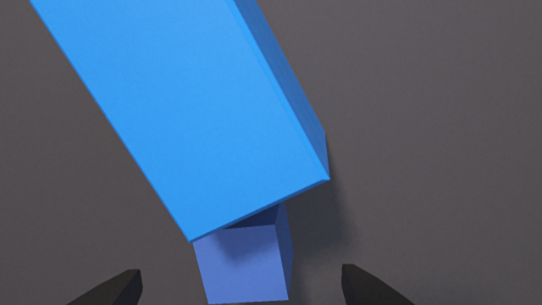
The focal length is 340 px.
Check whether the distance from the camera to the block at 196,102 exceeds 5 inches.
no
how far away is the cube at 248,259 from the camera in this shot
5.0 inches.
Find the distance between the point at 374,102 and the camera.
5.4 inches from the camera.
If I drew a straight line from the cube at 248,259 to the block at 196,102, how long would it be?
I get 2.7 inches.
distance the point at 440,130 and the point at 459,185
The distance is about 1.0 inches.
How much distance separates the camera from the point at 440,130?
Depth: 5.4 inches.
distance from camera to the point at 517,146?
Its depth is about 5.3 inches.
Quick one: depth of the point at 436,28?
Depth: 5.0 inches.
